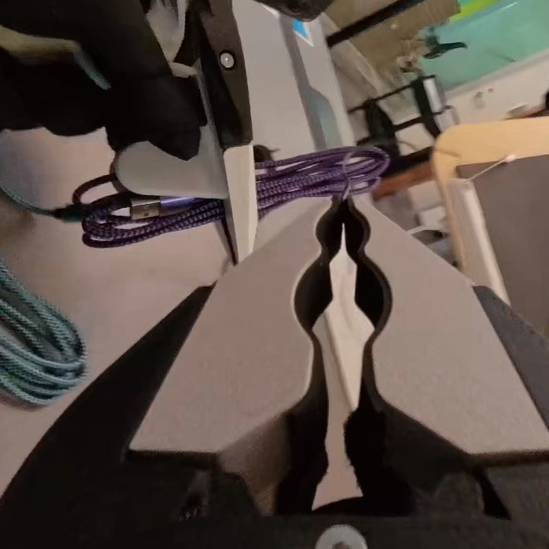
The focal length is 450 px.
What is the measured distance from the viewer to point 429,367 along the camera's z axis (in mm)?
75

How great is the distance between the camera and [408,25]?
361.8 centimetres

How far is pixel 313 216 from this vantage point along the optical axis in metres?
0.12

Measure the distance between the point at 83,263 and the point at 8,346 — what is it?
0.211ft

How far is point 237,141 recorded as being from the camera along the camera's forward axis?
0.21 m

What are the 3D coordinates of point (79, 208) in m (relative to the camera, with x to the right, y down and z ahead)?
(-0.086, -0.031, 0.219)

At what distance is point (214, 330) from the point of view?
0.09m

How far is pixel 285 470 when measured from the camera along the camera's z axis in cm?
7.9

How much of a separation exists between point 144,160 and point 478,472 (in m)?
0.18

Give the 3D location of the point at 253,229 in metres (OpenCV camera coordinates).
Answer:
(-0.009, -0.024, 0.232)

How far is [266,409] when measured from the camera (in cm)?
7.2

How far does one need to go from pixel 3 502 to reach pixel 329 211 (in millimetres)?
86

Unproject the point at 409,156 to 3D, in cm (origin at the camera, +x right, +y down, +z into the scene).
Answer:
(66.1, -57.4, 205.6)

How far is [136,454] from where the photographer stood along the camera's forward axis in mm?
69

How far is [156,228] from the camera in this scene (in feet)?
0.72
